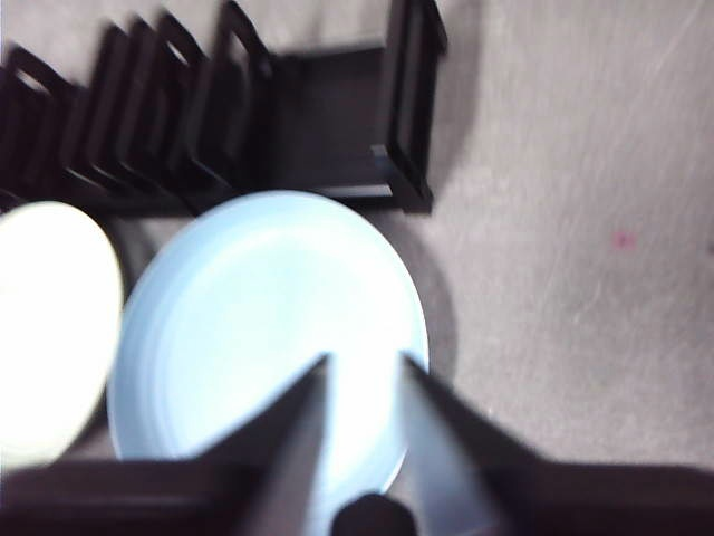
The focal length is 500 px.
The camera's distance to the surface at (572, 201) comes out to 0.27m.
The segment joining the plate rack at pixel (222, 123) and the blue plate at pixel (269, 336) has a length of 0.13m.
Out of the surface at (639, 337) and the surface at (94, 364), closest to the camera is the surface at (639, 337).
